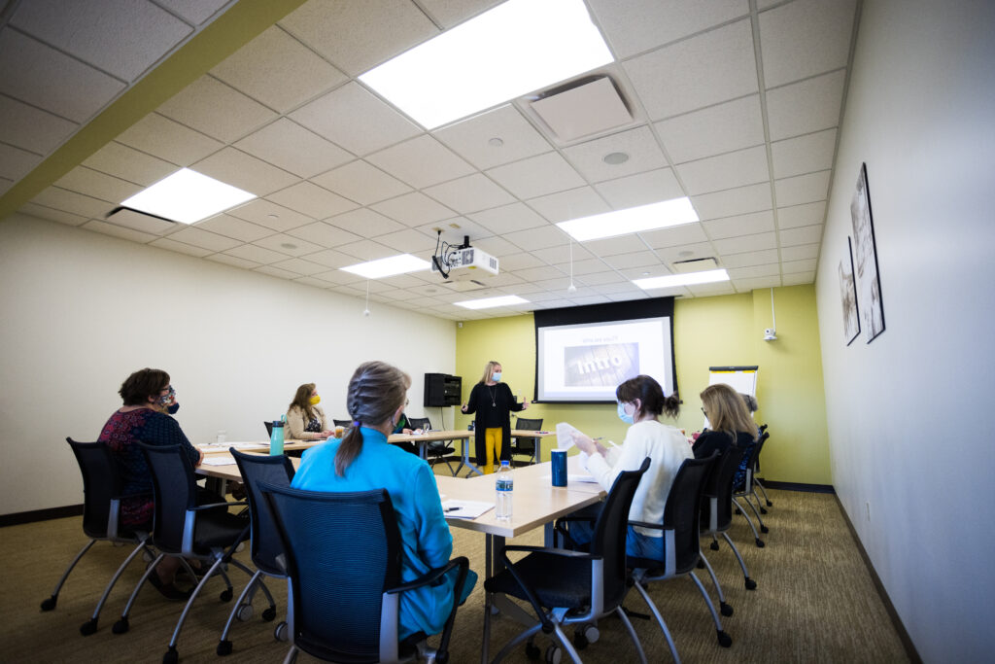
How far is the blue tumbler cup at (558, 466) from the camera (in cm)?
246.5
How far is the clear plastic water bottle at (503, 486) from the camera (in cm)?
184.1
